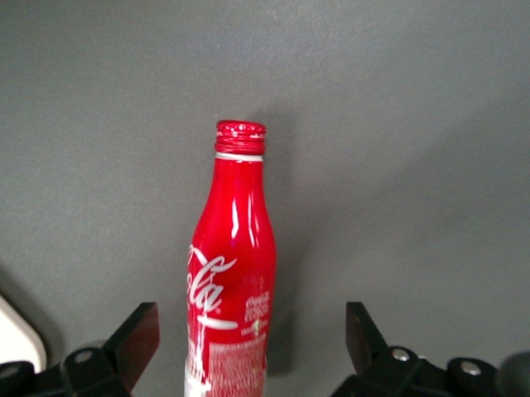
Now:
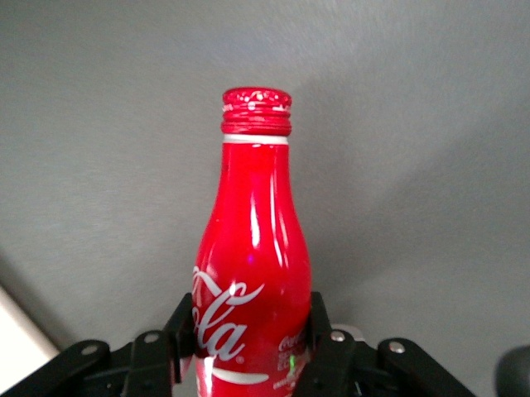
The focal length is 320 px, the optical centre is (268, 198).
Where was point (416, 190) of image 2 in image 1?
[351, 180]
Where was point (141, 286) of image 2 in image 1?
[107, 270]
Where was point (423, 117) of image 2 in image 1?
[356, 115]
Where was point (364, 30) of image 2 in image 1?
[302, 37]
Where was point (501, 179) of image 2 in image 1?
[425, 170]
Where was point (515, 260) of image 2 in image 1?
[439, 240]
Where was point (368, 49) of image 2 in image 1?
[306, 54]
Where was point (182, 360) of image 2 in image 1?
on the gripper
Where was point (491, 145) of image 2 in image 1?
[415, 139]
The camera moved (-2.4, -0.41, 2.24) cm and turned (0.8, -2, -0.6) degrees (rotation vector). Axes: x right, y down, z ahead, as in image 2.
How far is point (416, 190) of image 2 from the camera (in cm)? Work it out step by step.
Match in image 1: (351, 180)
Lens distortion: small
Corrected for the turn = (351, 180) rotated by (-0.8, 2, 0.6) degrees = (363, 185)
Parallax in x = 363 - 416 = -53 px
Pixels from centre = 363 - 268 = 95 px
Depth = (focal length * move right - pixels from centre * move ahead) / parallax = (320 * (-2.4) - 95 * 2.24) / (-53) = (-768 - 212.8) / (-53) = -980.8 / (-53) = 18.5 cm
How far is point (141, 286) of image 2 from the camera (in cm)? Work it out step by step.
Match in image 1: (107, 270)
Lens distortion: small
Corrected for the turn = (107, 270) rotated by (-0.8, 2, 0.6) degrees = (120, 272)
Parallax in x = 120 - 141 = -21 px
Pixels from centre = 120 - 268 = -148 px
Depth = (focal length * move right - pixels from centre * move ahead) / parallax = (320 * (-2.4) - (-148) * 2.24) / (-21) = (-768 - (-331.52)) / (-21) = -436.48 / (-21) = 20.8 cm
